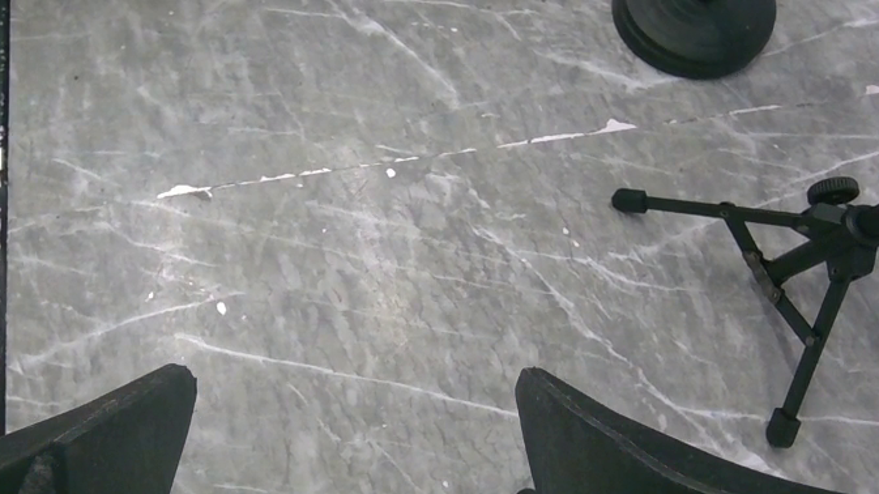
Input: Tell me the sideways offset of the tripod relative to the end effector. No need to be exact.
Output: Right 24 cm
